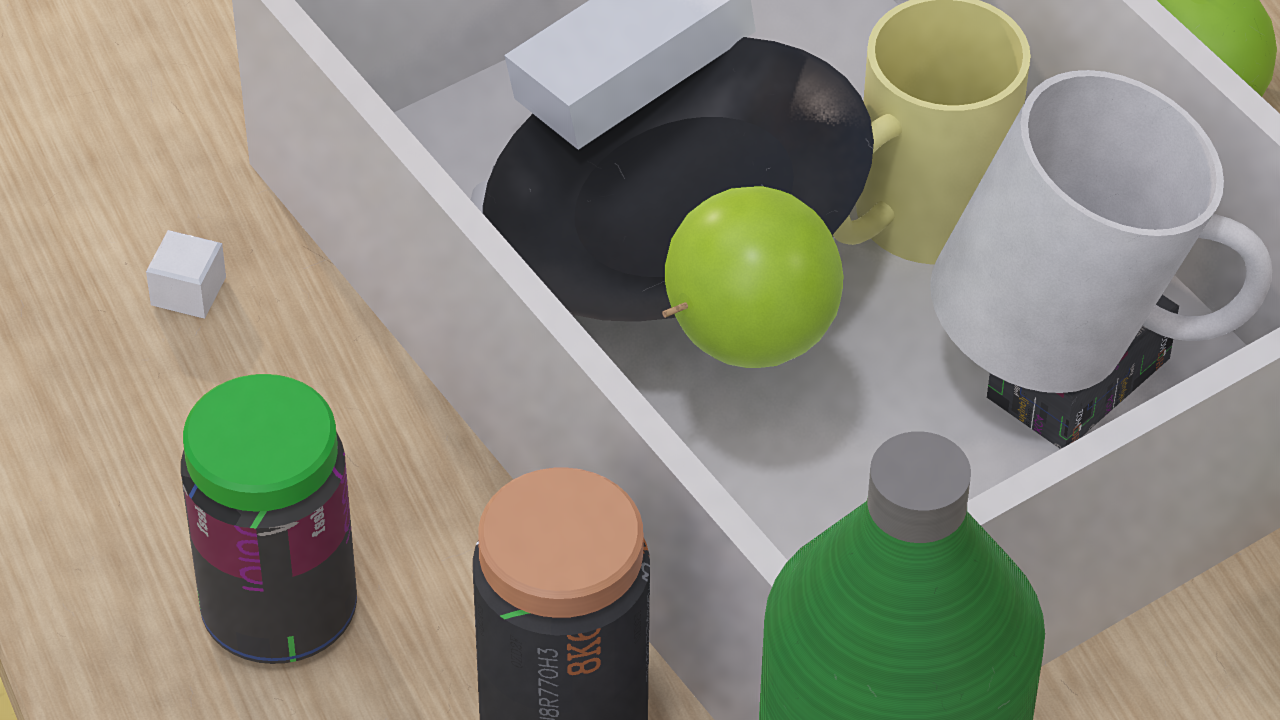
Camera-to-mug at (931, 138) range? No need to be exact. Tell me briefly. Roughly 1.5 m.
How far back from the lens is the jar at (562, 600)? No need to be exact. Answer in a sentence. That's 1.3 m.
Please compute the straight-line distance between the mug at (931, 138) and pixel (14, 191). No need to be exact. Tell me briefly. ~0.4 m
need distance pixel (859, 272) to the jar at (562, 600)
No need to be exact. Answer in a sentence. My estimate is 0.3 m.
